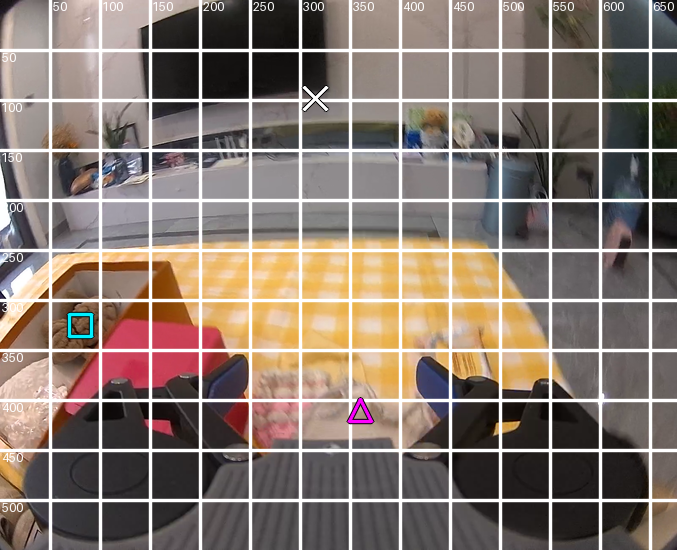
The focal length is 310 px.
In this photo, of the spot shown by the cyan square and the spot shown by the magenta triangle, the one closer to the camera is the spot shown by the magenta triangle.
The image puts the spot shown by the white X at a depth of 163.3 cm.
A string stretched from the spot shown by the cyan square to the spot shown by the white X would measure 176.3 cm.
